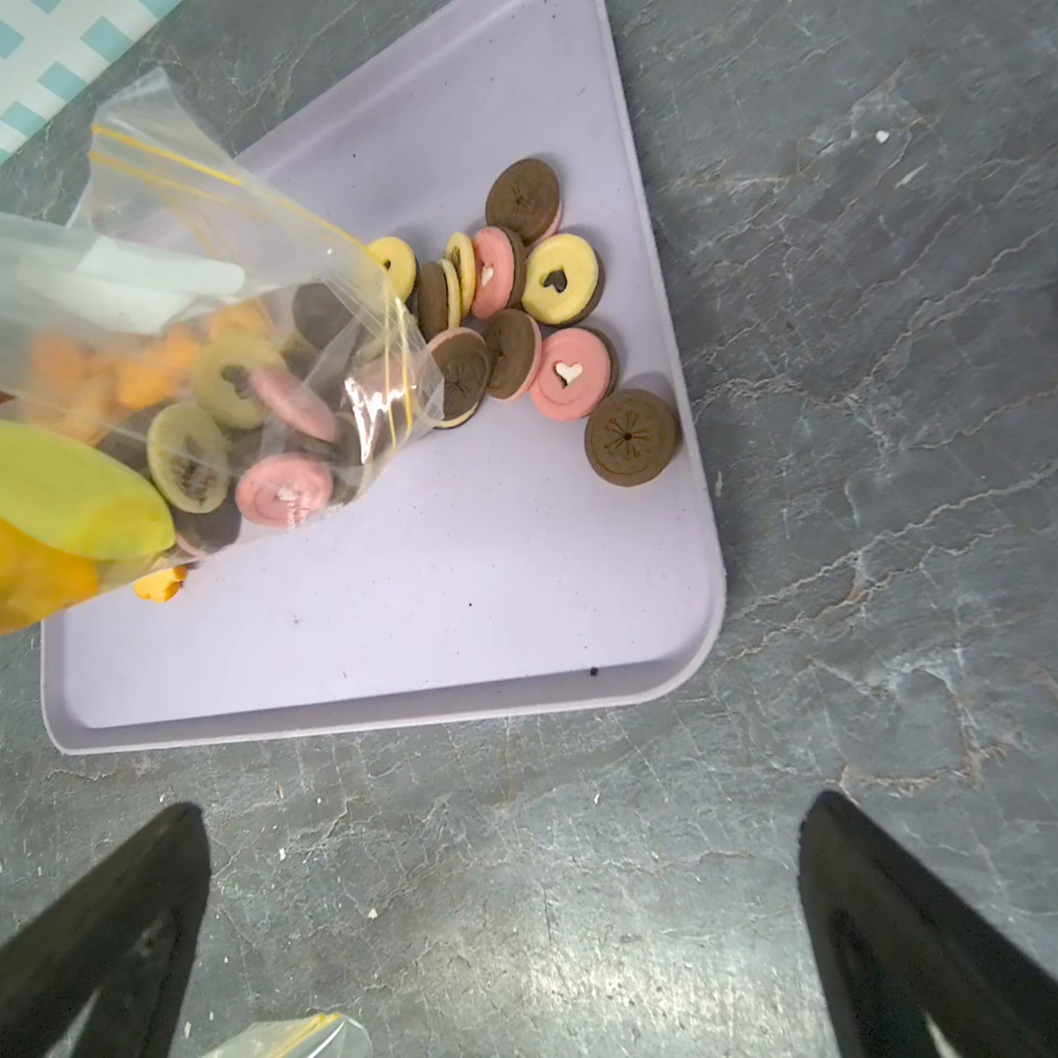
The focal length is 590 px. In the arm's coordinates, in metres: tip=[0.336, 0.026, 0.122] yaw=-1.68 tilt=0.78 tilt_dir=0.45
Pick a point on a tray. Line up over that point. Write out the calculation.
Tray: at (505, 585)
Where the gripper would land: (660, 735)
Error right in the picture ≈ -0.055 m
Error up in the picture ≈ 0.047 m
Picture right, in the arm's axes = (cos(yaw), sin(yaw)) = (cos(-1.68), sin(-1.68)) = (-0.109, -0.994)
Picture up, in the arm's axes = (-sin(yaw), cos(yaw)) = (0.994, -0.109)
Move = error right × picture right + error up × picture up = -0.055 × (-0.109, -0.994) + 0.047 × (0.994, -0.109) = (0.053, 0.050) m
Target = tip + move = (0.336, 0.026) + (0.053, 0.050) = (0.389, 0.076) m
Length of the move = √(0.053² + 0.050²) = 0.073 m
Lined up to begin with (within 0.02 m)? 0.073 ≥ 0.02, so no
